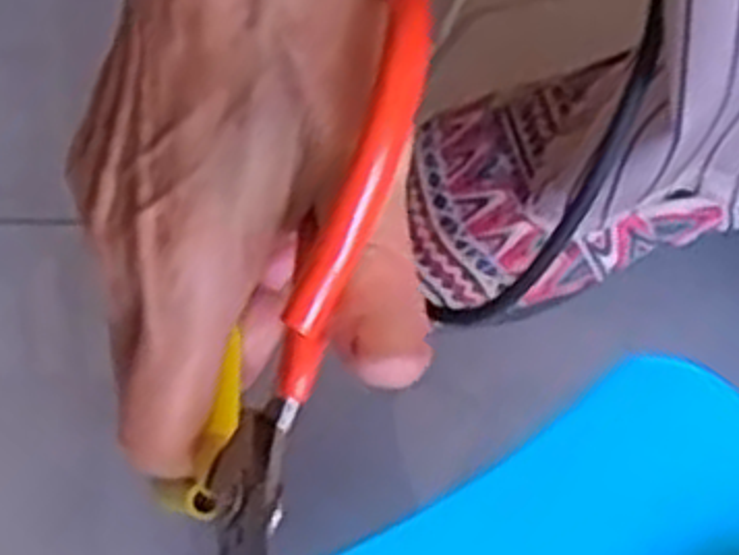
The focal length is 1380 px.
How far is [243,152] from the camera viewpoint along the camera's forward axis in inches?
11.14

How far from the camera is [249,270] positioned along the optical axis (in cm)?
28.8

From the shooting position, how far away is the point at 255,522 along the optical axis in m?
0.26

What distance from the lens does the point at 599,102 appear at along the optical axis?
450mm

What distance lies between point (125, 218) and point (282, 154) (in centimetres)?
4.3

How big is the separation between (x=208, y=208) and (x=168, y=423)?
0.156 feet

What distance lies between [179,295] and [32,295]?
19.2 centimetres

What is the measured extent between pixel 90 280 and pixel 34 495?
83mm

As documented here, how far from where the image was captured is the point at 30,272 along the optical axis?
470 mm

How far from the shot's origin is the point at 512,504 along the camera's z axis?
0.922ft

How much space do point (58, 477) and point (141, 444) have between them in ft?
0.44

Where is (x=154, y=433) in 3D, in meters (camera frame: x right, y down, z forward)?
(-0.046, 0.034, 0.294)

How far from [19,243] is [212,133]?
0.22m

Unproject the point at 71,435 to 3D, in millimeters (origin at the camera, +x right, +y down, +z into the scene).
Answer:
(-94, 50, 427)

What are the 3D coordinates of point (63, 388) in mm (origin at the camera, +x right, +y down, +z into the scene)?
(-99, 36, 439)

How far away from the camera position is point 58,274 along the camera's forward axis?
46.8 cm

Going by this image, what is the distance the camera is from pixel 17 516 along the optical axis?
41.1 centimetres

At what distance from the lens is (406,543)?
268mm
